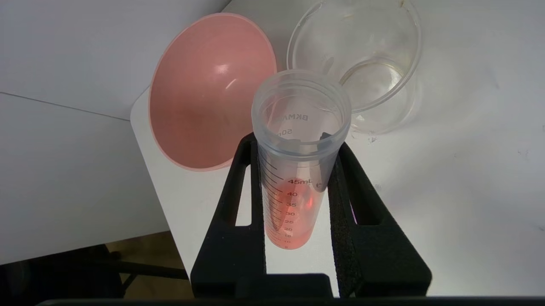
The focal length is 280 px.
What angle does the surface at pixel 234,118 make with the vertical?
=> About 87°.
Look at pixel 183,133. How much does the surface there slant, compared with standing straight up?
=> About 20°.
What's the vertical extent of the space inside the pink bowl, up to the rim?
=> About 7 centimetres.
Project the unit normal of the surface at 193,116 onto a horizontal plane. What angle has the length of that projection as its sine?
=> About 57°.
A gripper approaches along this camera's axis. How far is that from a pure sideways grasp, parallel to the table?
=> About 63°.
